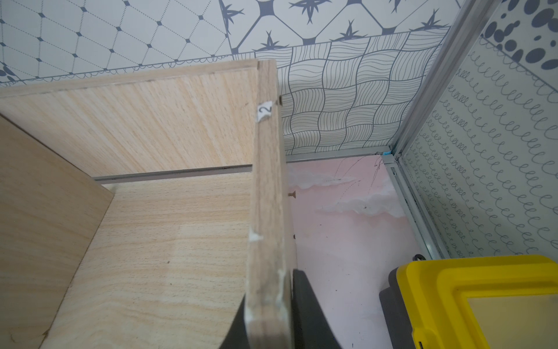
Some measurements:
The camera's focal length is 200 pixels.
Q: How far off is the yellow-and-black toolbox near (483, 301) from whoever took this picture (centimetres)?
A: 19.5 centimetres
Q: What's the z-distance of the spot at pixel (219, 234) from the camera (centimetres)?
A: 17.8 centimetres
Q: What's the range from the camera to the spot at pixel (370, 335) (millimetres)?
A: 323 millimetres
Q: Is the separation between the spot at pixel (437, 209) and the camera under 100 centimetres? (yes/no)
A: Yes
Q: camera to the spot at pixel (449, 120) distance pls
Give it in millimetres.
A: 388 millimetres
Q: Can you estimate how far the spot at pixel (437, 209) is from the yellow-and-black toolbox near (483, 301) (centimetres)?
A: 29.5 centimetres
